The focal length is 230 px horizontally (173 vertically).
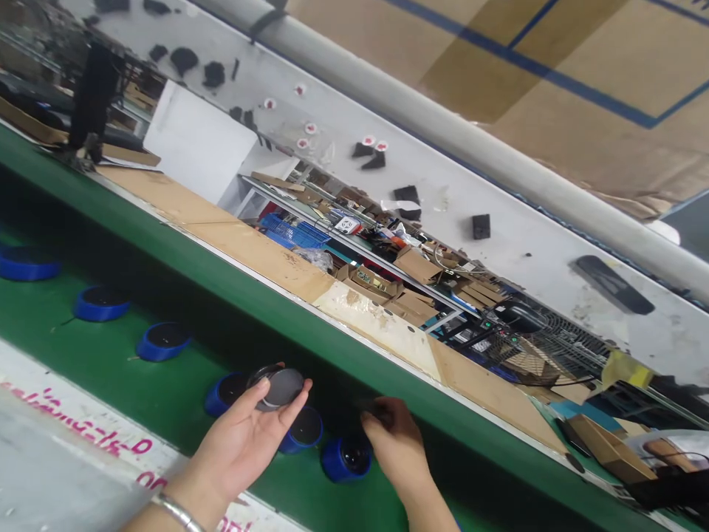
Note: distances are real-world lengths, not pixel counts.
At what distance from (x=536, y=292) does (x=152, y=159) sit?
1.341 m

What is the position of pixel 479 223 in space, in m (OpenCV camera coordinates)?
(0.059, -0.027, 0.114)

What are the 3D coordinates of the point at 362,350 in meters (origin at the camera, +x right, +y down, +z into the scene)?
(0.018, 0.296, 0.621)

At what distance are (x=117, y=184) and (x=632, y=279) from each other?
1048mm

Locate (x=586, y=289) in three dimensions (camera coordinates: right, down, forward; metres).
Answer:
(0.110, 0.015, 0.119)

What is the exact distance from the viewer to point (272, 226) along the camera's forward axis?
2.449 meters

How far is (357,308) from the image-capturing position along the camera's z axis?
0.816 m

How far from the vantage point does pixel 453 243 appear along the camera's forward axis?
0.121 meters

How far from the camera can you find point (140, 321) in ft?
1.149

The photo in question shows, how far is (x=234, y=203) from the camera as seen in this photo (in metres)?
2.132

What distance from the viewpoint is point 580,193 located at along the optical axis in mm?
104

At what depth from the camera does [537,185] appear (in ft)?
0.347

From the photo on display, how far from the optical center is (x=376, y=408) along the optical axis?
15.38 inches

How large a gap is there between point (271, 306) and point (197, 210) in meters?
0.578

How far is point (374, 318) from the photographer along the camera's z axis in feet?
2.705

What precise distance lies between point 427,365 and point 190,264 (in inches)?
31.10

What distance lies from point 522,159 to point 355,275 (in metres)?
1.937

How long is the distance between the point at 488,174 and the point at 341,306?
2.294ft
